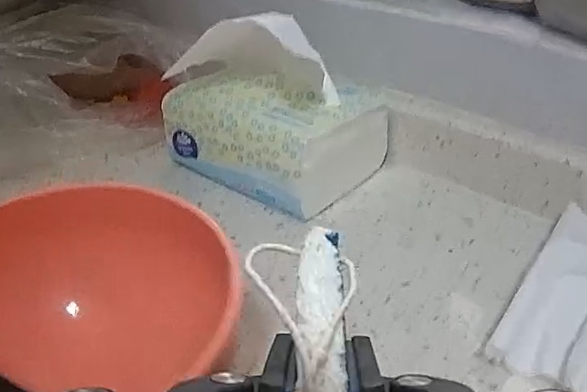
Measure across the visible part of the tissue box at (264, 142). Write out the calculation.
Actual size: about 14.8 cm
Opposite edges: (165, 127), (384, 161)
Size in pixels = sqrt((384 - 165)^2 + (161 - 127)^2) = 222 px
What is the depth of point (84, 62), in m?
0.496
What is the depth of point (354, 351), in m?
0.117
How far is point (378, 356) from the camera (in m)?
0.285
